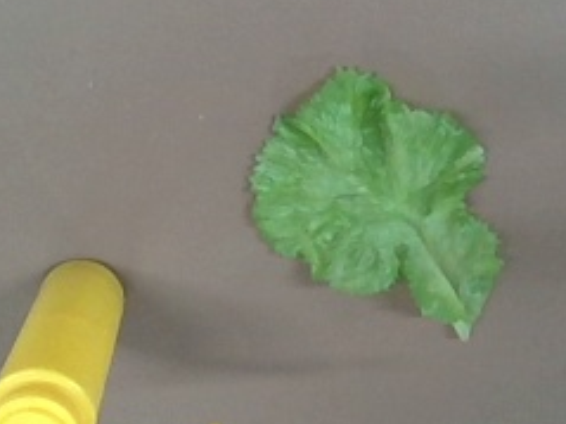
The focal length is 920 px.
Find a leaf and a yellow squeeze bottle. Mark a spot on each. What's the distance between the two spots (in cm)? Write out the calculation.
Leaf: pixel (365, 176), depth ≈ 49.4 cm
Yellow squeeze bottle: pixel (46, 396), depth ≈ 38.0 cm
Gap across the image ≈ 17.2 cm
Depth gap = 49.4 - 38.0 = 11.4 cm
Total distance = sqrt(gap across the image^2 + depth gap^2) = sqrt(17.2^2 + 11.4^2) = 20.6 cm
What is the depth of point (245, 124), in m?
0.49
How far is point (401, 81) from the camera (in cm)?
48.9
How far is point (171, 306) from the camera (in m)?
0.53
